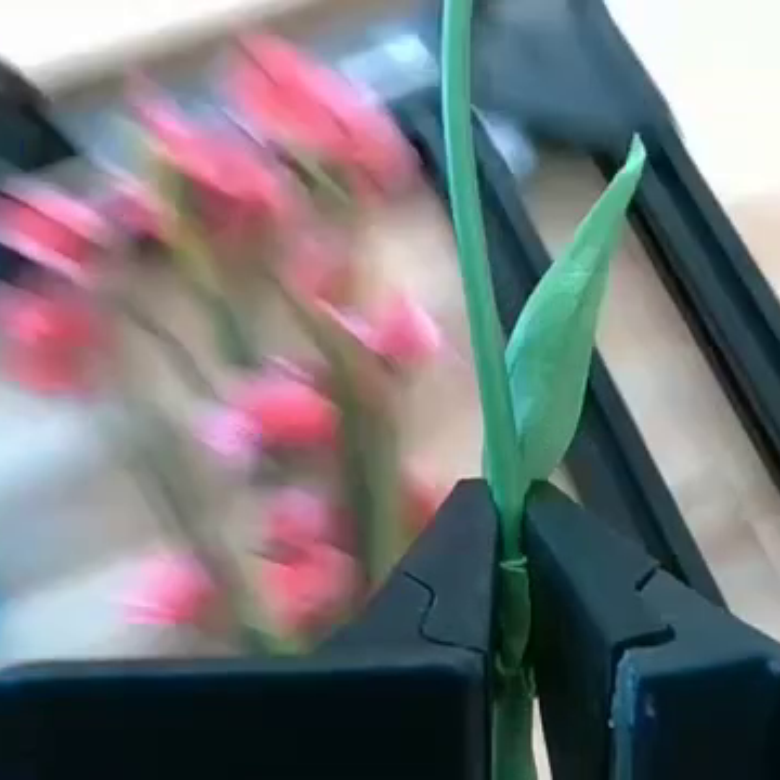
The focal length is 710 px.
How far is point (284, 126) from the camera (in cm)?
21.9
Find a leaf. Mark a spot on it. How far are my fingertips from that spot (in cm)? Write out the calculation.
Where the fingertips would meet: pixel (517, 512), depth ≈ 10.9 cm
Leaf: pixel (553, 334), depth ≈ 11.3 cm
Ahead = object depth − fingertip depth = 11.3 − 10.9 = 0.4 cm
Right of the fingertips ≈ 0.6 cm
Down from the fingertips ≈ -2.8 cm
Distance = √(ahead² + right² + down²) = √(0.4² + 0.6² + (-2.8)²) = 2.9 cm
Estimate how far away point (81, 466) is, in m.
0.23
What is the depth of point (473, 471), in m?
0.21
